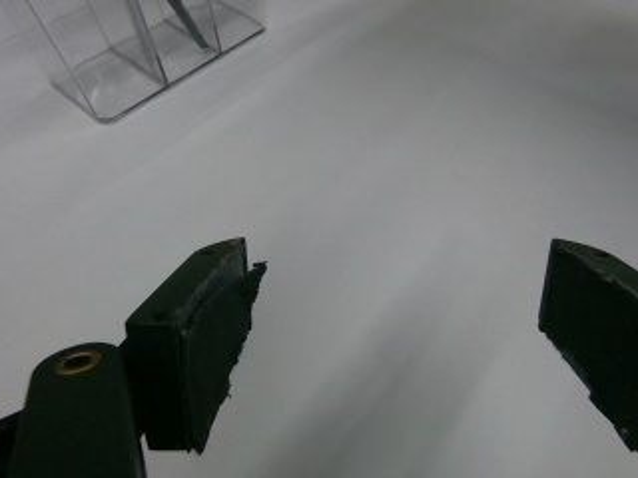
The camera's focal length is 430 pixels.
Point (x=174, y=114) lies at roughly 255 mm from the camera.
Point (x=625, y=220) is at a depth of 208 mm.
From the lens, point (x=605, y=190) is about 219 mm away.
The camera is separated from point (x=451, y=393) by 167 mm.
